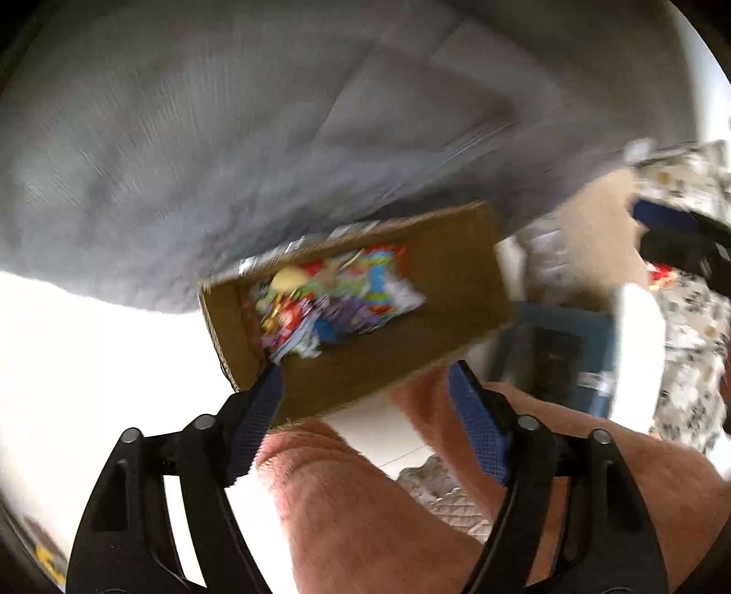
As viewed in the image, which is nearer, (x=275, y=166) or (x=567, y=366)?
(x=275, y=166)

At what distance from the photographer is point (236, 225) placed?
0.178 metres

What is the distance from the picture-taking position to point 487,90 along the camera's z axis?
10.1 centimetres

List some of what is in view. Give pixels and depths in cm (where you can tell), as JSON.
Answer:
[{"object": "open cardboard box", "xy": [411, 338]}, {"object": "grey sofa", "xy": [229, 137], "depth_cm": 9.1}, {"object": "blue box", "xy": [553, 357]}]

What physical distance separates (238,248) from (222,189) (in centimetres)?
10.8

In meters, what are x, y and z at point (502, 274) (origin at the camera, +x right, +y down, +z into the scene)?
(0.175, -0.030, 0.337)

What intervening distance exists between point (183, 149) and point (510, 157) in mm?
233

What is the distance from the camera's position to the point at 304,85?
3.05 inches

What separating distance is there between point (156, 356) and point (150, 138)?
0.715 meters

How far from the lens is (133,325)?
0.544m

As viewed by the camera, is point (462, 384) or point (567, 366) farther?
point (567, 366)

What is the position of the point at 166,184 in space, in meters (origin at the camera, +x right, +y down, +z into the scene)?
(-0.094, -0.053, 0.099)

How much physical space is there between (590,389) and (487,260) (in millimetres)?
448

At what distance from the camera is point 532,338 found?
2.125 ft

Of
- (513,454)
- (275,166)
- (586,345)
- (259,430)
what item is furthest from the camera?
(586,345)

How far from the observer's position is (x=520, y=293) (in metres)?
0.862

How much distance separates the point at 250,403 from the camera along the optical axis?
0.083 metres

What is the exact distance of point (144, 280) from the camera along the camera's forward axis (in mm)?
189
